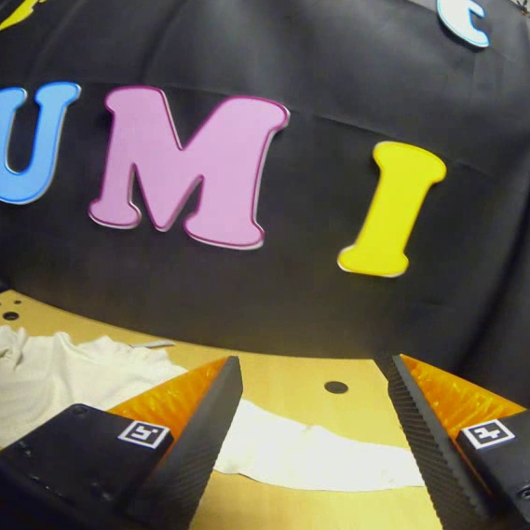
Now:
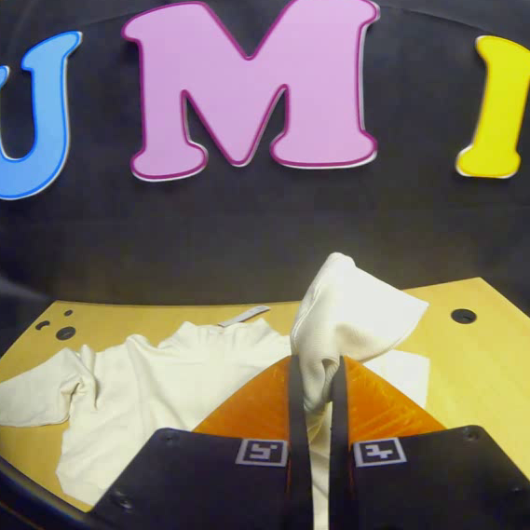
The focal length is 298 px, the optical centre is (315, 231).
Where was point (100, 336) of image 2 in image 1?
[36, 326]
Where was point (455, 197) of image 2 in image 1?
[341, 286]
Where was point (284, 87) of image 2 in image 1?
[201, 177]
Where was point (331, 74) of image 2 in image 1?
[238, 172]
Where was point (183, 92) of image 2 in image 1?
[133, 164]
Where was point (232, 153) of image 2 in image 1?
[157, 219]
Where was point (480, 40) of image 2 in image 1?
[379, 147]
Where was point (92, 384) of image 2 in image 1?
[18, 354]
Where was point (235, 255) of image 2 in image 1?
[148, 295]
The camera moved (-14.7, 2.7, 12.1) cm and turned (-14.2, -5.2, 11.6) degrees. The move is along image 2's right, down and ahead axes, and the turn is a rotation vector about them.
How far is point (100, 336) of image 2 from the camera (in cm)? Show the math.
Same point in image 1: (36, 326)
Lens distortion: too large to triangulate
Estimated depth ≈ 45.9 cm
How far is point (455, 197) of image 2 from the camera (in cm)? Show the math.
Same point in image 1: (341, 286)
Lens distortion: too large to triangulate
Estimated depth ≈ 50.2 cm
